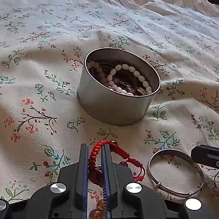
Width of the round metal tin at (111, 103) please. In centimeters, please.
8.8 centimeters.
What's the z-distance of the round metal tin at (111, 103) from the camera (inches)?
8.4 inches.
